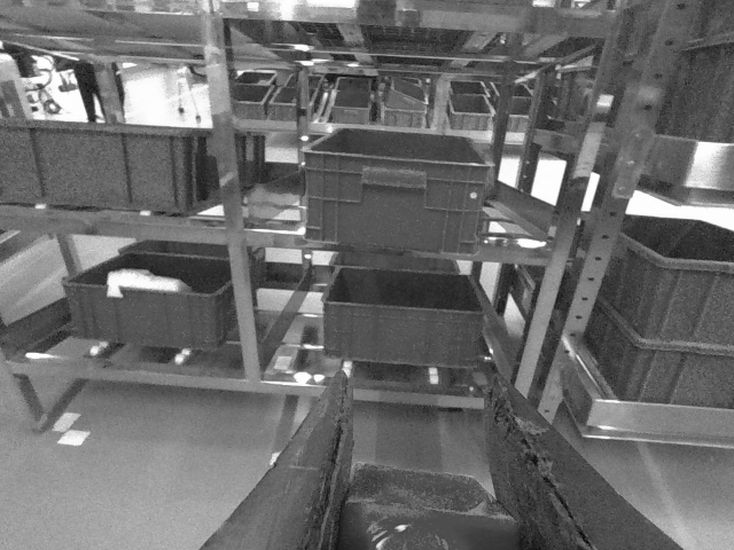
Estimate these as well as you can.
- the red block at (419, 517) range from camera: 76 millimetres
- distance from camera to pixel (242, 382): 1146 millimetres
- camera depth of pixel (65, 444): 1280 millimetres
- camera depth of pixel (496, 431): 88 millimetres
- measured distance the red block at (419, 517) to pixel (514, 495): 18 millimetres
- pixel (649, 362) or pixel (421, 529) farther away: pixel (649, 362)
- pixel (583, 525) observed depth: 61 millimetres
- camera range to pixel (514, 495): 80 millimetres
